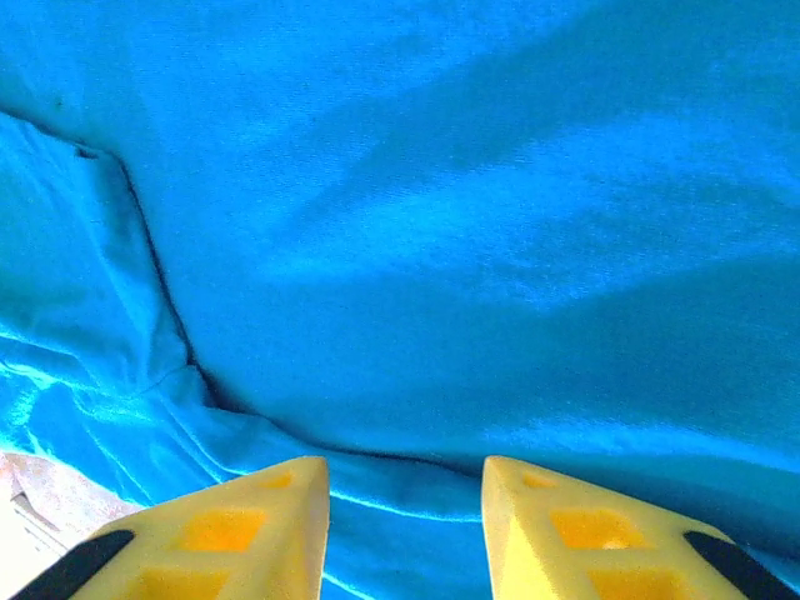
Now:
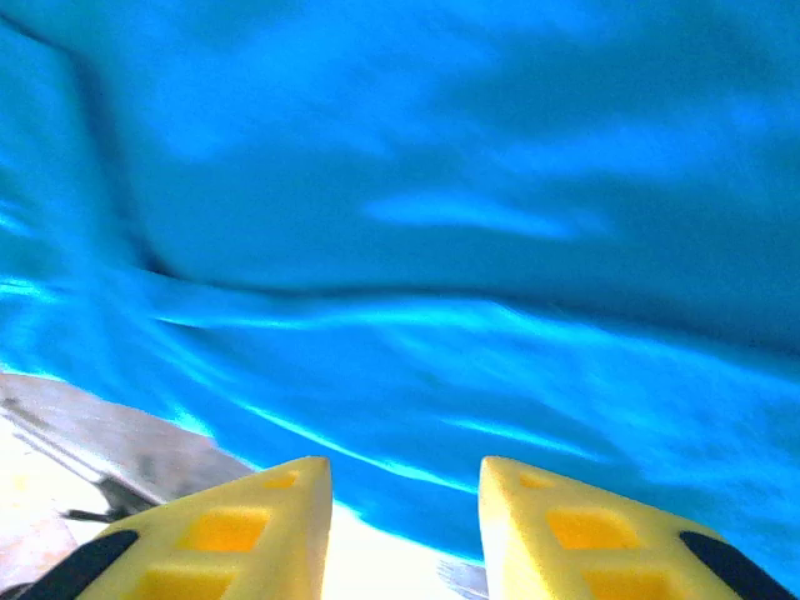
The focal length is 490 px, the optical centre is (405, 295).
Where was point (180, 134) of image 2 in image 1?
[300, 404]
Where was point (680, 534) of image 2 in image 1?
on the gripper
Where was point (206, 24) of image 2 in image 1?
[355, 329]
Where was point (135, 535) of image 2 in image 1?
on the gripper
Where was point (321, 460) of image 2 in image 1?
on the gripper
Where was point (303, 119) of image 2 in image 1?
[470, 453]
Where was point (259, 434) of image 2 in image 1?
out of view
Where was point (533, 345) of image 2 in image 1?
out of view
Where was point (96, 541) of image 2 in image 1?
on the gripper
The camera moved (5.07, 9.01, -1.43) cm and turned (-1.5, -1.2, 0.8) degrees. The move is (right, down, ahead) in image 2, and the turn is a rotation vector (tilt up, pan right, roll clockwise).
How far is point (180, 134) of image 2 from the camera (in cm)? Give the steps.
In image 1: (300, 404)
Lens distortion: small
With the camera's turn undone = (300, 404) rotated by (1.5, 1.2, -0.8) degrees = (313, 392)
Parallax in y = 392 - 134 = 258 px
Pixels from centre = 392 - 295 = 97 px
Depth = (focal length * move down - pixels from centre * move ahead) / parallax = (490 * 9.01 - 97 * (-1.43)) / 258 = (4414.9 - (-138.71)) / 258 = 4553.61 / 258 = 17.6 cm
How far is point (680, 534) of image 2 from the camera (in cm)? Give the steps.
In image 1: it moves with the camera, so can't triangulate
Estimated depth ≈ 6.3 cm
